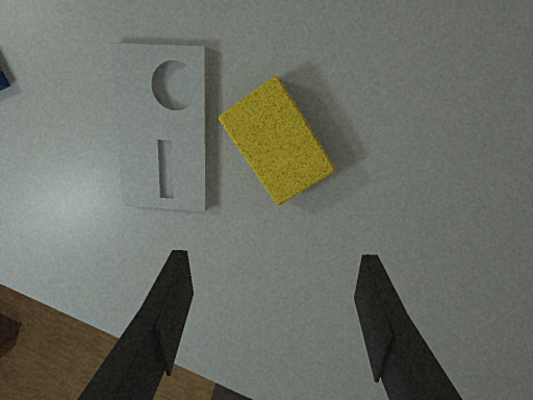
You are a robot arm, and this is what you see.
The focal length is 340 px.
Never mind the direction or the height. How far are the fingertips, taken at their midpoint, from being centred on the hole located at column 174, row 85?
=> 11.8 centimetres.
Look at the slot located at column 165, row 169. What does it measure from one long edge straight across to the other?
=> 1.2 centimetres.
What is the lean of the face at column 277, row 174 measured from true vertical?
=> 90°.
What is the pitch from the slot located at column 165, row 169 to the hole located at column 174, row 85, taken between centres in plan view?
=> 7.2 centimetres.
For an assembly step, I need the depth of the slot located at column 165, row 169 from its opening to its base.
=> 0.4 centimetres.
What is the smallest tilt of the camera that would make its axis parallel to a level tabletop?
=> 73°.
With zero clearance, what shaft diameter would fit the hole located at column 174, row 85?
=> 4.0 centimetres.
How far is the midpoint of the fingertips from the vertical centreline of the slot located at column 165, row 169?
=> 11.0 centimetres.
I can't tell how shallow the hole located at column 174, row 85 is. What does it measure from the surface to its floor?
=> 0.9 centimetres.
